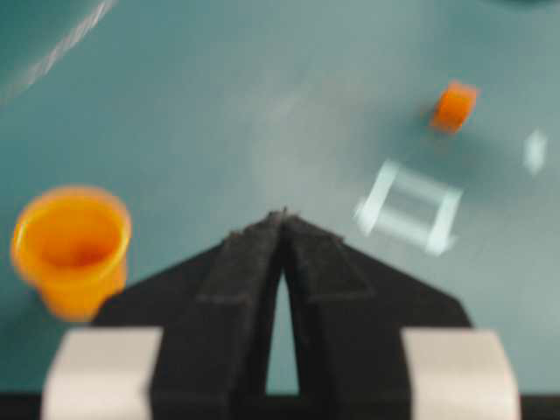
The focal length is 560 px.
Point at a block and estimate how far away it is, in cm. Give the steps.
Position in the image: (454, 106)
Endpoints: (438, 100), (469, 115)
Size in the image = √((469 - 438)² + (115 - 100)²) = 34 px
True size ≈ 2.9 cm
Depth = focal length × true size / size in the image = 560 × 2.9 / 34 = 47.8 cm
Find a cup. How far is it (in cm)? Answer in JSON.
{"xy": [73, 249], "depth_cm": 36.2}
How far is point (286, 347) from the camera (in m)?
0.354
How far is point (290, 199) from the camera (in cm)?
42.3
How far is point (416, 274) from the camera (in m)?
0.401
